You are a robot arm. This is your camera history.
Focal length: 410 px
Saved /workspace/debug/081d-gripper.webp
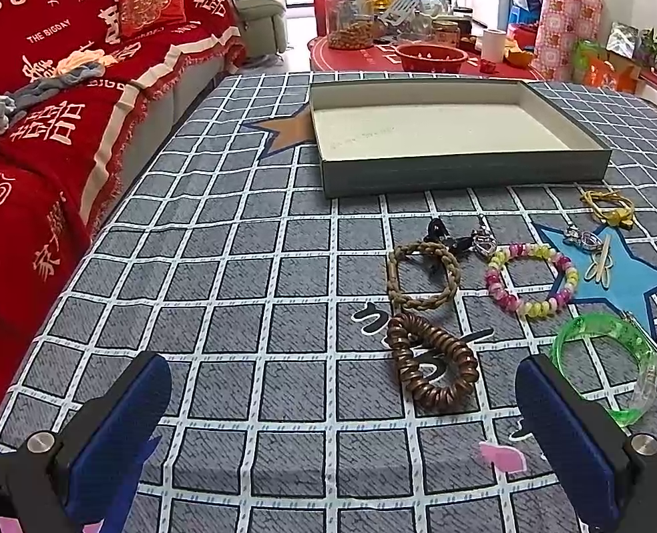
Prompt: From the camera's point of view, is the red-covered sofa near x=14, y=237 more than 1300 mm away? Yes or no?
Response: no

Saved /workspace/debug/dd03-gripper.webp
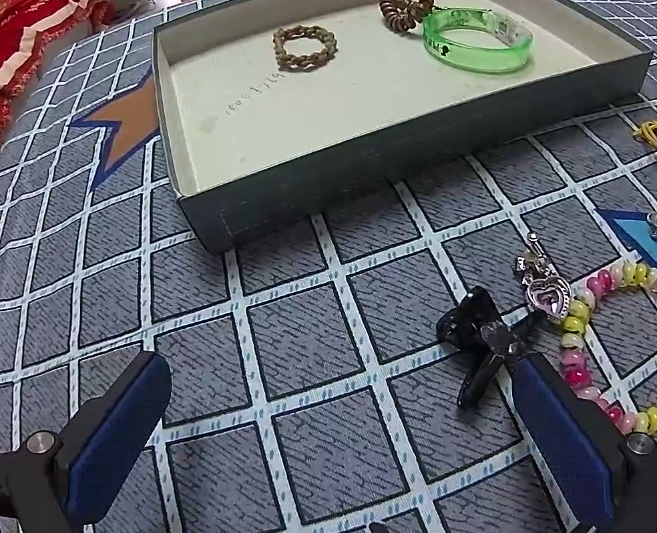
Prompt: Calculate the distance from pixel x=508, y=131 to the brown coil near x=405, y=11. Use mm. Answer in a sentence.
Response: In the real scene, pixel x=508, y=131 and the brown coil near x=405, y=11 are separated by 142 mm, point to point.

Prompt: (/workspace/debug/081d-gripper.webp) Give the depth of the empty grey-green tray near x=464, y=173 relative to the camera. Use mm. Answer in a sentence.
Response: Relative to the camera, the empty grey-green tray near x=464, y=173 sits at a depth of 330 mm.

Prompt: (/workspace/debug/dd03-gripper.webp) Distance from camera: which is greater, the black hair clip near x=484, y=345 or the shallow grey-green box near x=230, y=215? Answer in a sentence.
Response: Looking at the black hair clip near x=484, y=345 and the shallow grey-green box near x=230, y=215, the one further back is the shallow grey-green box.

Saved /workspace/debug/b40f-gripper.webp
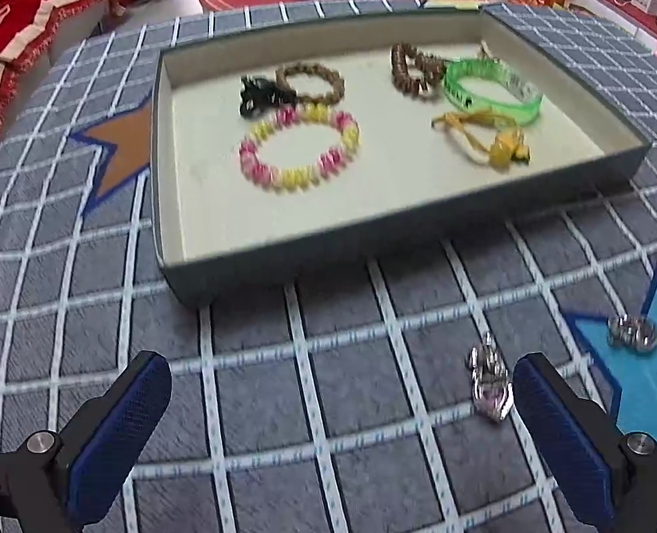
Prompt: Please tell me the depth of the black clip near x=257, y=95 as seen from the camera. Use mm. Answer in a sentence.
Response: The camera depth at the black clip near x=257, y=95 is 246 mm.

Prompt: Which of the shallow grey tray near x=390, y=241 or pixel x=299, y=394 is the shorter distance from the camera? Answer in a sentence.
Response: Depth-wise, of the shallow grey tray near x=390, y=241 and pixel x=299, y=394, the nearer is pixel x=299, y=394.

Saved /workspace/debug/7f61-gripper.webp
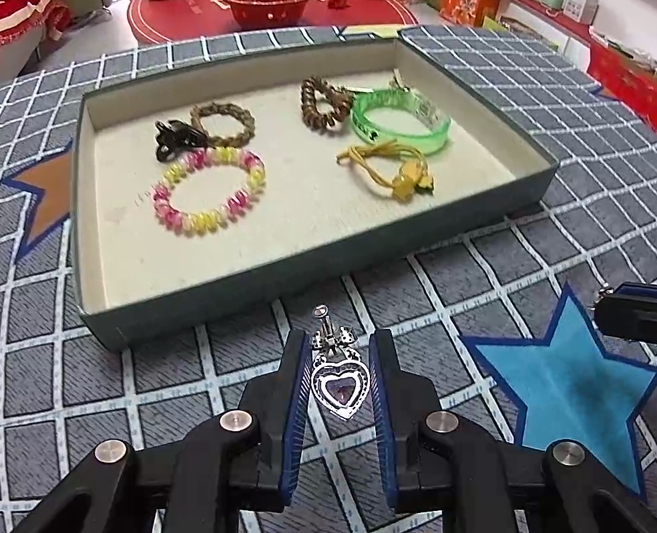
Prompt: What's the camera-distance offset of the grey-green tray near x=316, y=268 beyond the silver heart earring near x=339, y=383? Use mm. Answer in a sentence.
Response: The distance from the camera to the grey-green tray near x=316, y=268 exceeds that to the silver heart earring near x=339, y=383 by 68 mm.

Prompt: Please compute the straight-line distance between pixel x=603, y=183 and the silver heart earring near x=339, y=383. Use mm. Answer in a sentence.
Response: distance from pixel x=603, y=183 to the silver heart earring near x=339, y=383 is roughly 297 mm

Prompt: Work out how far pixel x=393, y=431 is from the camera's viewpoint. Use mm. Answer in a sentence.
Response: As far as I can tell, pixel x=393, y=431 is 79 mm from the camera.

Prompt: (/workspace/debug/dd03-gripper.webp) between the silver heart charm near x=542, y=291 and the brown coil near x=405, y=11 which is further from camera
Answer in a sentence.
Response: For the silver heart charm near x=542, y=291 versus the brown coil near x=405, y=11, the deeper object is the brown coil.

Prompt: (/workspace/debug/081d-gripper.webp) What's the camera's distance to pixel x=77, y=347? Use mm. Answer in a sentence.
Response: The estimated depth of pixel x=77, y=347 from the camera is 229 mm.

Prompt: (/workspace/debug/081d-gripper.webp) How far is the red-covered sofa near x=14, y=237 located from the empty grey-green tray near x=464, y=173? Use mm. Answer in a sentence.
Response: Taking depth into account, the red-covered sofa near x=14, y=237 and the empty grey-green tray near x=464, y=173 are 789 mm apart.

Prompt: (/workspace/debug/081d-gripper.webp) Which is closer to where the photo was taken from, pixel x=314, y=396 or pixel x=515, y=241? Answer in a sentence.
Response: Looking at pixel x=314, y=396 and pixel x=515, y=241, the camera sits closer to pixel x=314, y=396.

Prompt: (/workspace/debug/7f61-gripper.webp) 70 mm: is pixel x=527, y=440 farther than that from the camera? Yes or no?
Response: yes

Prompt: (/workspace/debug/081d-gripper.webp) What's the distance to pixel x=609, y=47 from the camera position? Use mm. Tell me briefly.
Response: The image puts pixel x=609, y=47 at a depth of 1993 mm.

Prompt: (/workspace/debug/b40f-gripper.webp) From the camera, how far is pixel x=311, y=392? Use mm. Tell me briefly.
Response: The range from the camera to pixel x=311, y=392 is 156 mm.

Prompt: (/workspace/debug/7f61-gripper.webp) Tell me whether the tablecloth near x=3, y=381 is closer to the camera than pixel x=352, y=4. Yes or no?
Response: yes

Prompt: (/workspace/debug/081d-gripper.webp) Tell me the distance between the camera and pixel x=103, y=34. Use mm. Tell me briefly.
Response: In camera coordinates, pixel x=103, y=34 has a depth of 1608 mm.

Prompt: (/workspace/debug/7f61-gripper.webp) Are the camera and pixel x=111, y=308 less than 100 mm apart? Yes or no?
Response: no

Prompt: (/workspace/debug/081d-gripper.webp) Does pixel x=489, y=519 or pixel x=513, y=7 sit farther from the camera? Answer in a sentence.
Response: Between pixel x=489, y=519 and pixel x=513, y=7, the object deeper in the scene is pixel x=513, y=7.

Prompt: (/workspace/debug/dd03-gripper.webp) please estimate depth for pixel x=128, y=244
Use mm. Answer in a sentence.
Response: Relative to the camera, pixel x=128, y=244 sits at a depth of 179 mm.

